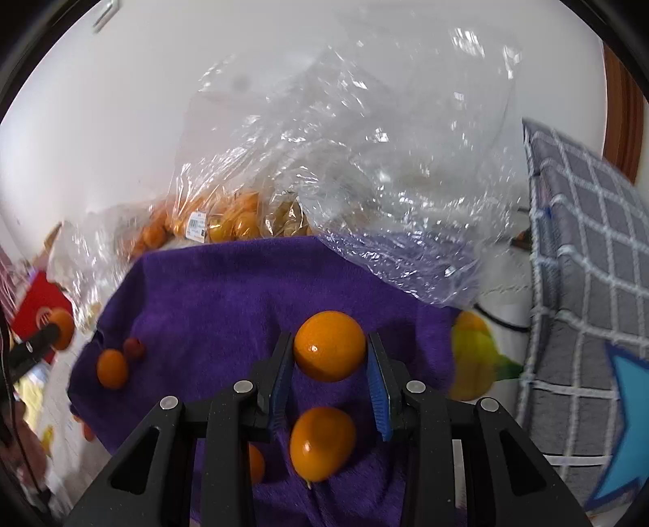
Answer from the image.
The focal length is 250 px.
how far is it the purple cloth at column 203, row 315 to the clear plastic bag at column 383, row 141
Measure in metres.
0.216 m.
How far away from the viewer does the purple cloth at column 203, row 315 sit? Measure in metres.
0.209 m.
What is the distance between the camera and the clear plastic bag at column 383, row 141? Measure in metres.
0.171 m.
